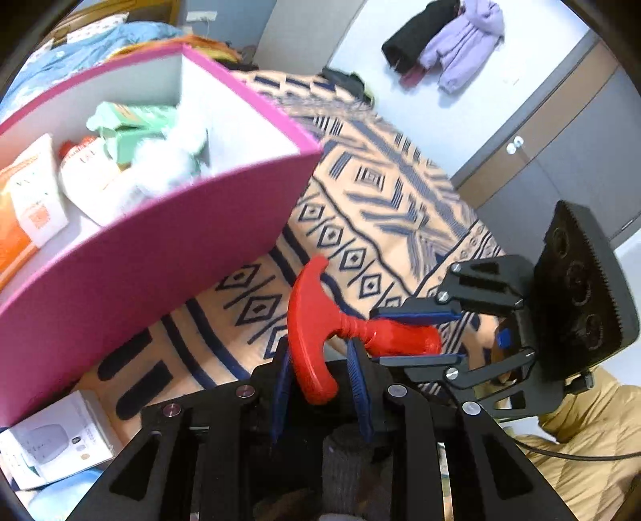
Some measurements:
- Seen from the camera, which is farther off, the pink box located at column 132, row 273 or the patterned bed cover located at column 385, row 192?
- the patterned bed cover
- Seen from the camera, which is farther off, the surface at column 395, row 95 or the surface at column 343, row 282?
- the surface at column 395, row 95
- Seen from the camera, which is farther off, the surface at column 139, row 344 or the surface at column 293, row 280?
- the surface at column 293, row 280
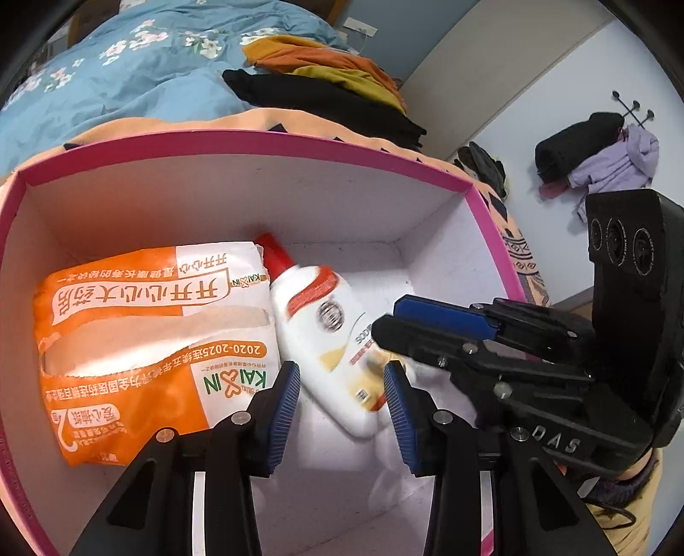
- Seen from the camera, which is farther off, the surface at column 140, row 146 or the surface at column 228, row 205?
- the surface at column 228, row 205
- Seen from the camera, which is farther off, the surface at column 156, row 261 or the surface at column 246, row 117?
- the surface at column 246, row 117
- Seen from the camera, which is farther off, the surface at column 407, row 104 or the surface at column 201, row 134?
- the surface at column 407, row 104
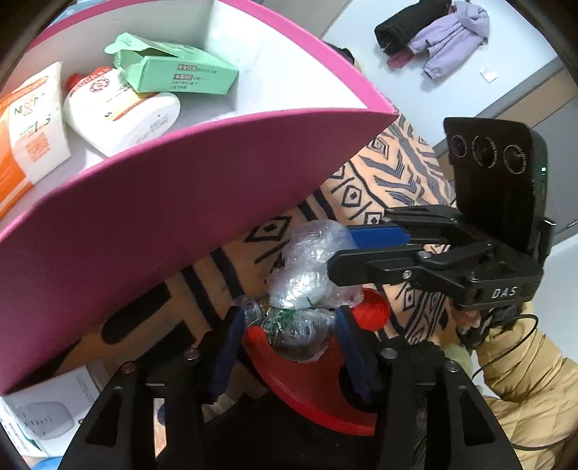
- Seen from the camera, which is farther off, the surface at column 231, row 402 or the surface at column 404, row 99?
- the surface at column 404, row 99
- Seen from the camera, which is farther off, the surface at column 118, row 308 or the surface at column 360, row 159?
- the surface at column 360, row 159
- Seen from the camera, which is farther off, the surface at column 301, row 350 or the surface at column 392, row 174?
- the surface at column 392, row 174
